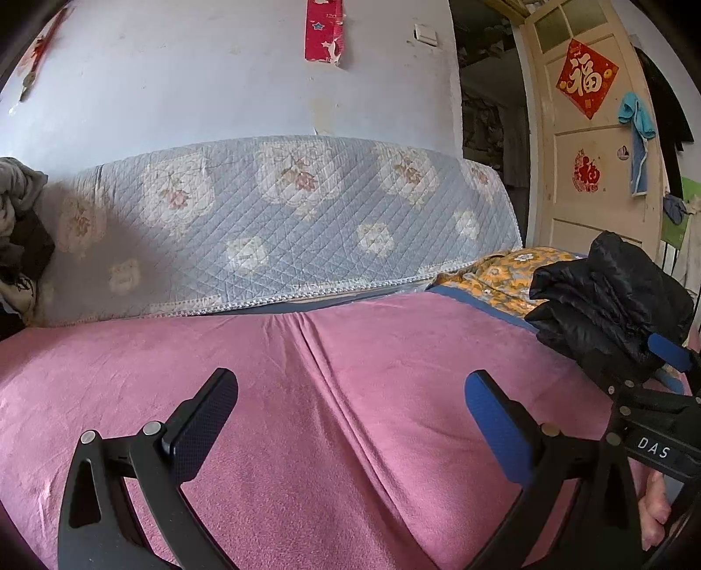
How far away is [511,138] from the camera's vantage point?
7.933 ft

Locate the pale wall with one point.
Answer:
[175,79]

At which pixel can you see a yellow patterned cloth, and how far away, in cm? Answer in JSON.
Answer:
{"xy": [490, 280], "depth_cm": 54.3}

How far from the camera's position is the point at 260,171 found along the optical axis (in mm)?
546

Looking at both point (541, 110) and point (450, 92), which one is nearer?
point (450, 92)

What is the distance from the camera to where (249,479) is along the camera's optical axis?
14.7 centimetres

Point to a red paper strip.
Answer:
(324, 31)

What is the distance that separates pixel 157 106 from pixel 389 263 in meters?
0.772

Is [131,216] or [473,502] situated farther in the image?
[131,216]

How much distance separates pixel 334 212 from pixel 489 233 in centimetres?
48.8

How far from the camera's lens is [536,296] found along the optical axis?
0.925 feet

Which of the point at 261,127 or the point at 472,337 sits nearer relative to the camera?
the point at 472,337

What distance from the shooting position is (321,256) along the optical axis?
0.583m

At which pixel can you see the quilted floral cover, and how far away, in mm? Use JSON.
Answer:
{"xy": [285, 210], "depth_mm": 571}

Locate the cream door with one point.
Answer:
[587, 145]

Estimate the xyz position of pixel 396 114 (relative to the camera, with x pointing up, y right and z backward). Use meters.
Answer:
(0.555, 0.148, -0.702)

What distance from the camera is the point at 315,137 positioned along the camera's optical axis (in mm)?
585

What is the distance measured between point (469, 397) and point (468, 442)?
12.0cm

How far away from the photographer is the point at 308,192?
0.586 m

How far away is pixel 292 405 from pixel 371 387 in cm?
8.4

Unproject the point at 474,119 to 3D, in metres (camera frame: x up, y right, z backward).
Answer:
(1.908, 1.391, -2.309)

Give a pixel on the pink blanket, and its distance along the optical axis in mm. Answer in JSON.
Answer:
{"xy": [306, 394], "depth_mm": 269}

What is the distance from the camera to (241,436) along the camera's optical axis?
7.41 inches
